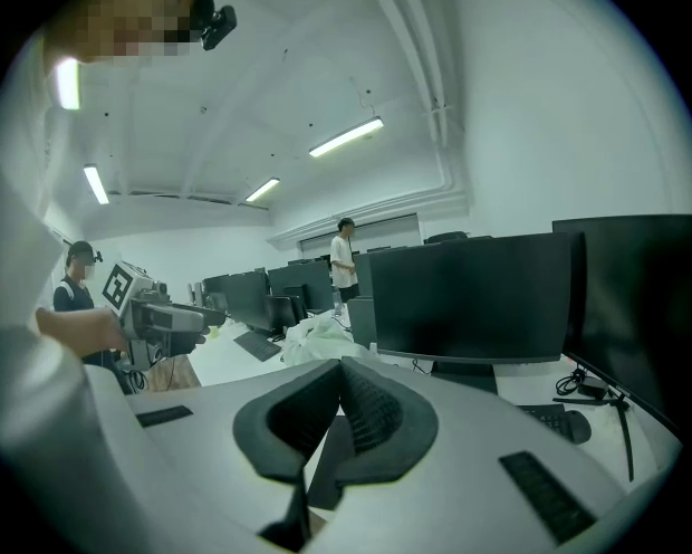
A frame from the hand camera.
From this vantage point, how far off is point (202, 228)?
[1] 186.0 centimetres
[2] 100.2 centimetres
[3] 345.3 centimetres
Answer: [3] 345.3 centimetres
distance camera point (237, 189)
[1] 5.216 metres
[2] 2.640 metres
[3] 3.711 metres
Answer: [3] 3.711 metres
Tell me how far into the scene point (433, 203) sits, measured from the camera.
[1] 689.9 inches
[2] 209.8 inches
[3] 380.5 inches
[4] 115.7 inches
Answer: [4] 115.7 inches
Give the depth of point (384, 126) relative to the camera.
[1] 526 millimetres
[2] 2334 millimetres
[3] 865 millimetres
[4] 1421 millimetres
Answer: [2] 2334 millimetres
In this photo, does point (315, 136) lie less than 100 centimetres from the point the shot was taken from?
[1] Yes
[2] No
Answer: [2] No
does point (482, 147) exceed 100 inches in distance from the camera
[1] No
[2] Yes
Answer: [1] No
